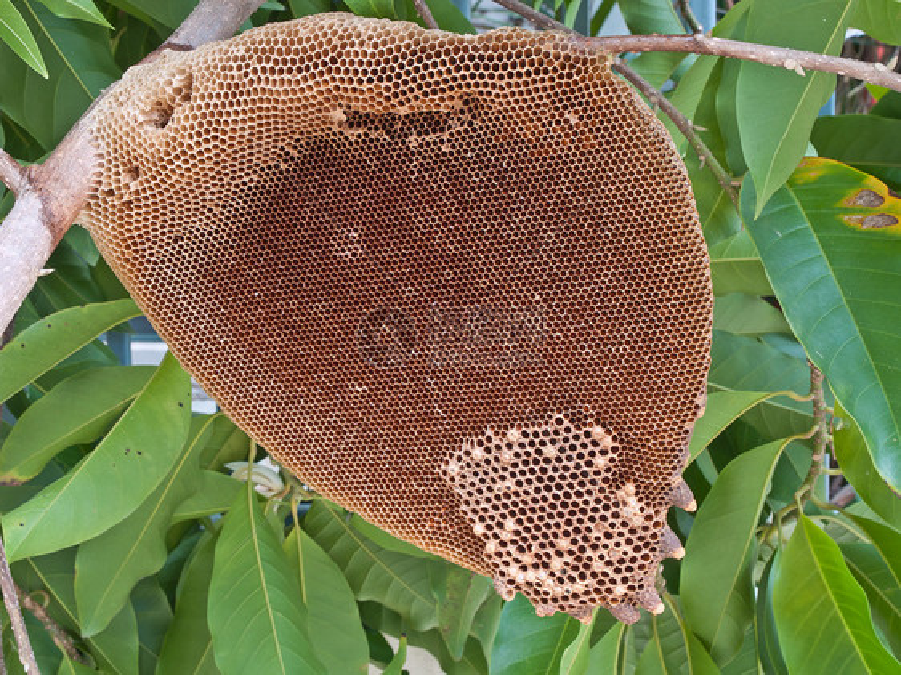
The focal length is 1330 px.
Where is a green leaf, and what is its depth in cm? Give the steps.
Location: (727, 552)
Edges: (711, 654), (749, 451)
Size in the image = √((749 − 711)² + (654 − 451)²) = 207 px
Real size ≈ 9.0 cm
Distance = focal length × real size ÷ size in the image = 1330 × 9.0 ÷ 207 = 57.8 cm
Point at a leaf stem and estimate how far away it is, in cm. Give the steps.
Location: (816, 438)
Edges: (802, 510), (821, 371)
Size in the image = √((821 − 802)² + (510 − 371)²) = 140 px
Real size ≈ 6.1 cm
Distance = focal length × real size ÷ size in the image = 1330 × 6.1 ÷ 140 = 57.9 cm
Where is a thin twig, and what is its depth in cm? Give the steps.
Location: (683, 129)
Edges: (618, 60), (738, 206)
Size in the image = √((738 − 618)² + (206 − 60)²) = 189 px
Real size ≈ 7.2 cm
Distance = focal length × real size ÷ size in the image = 1330 × 7.2 ÷ 189 = 50.7 cm
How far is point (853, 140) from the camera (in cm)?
57.2
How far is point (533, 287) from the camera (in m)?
0.439
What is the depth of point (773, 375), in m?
0.638
